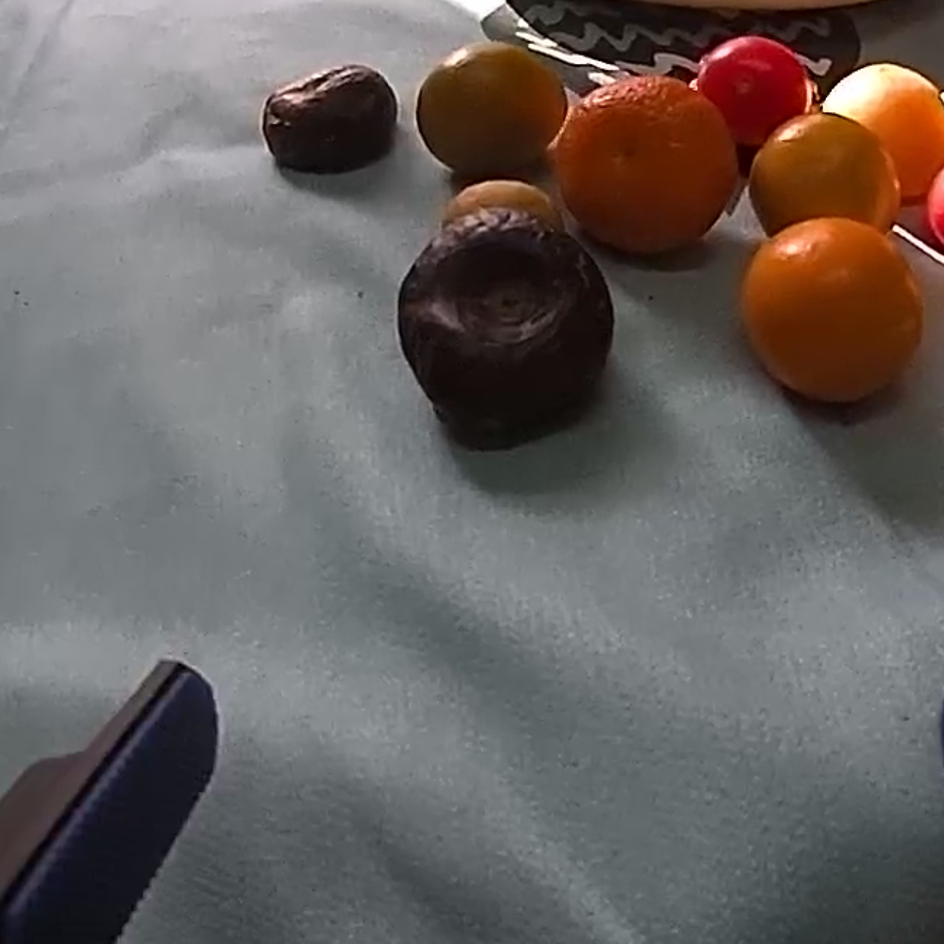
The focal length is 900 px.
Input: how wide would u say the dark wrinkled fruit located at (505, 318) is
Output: 43 mm.
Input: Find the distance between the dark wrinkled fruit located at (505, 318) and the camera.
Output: 178 mm.
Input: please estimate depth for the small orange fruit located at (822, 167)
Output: 200 mm.
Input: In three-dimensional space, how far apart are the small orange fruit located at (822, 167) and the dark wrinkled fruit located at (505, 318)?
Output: 85 mm.
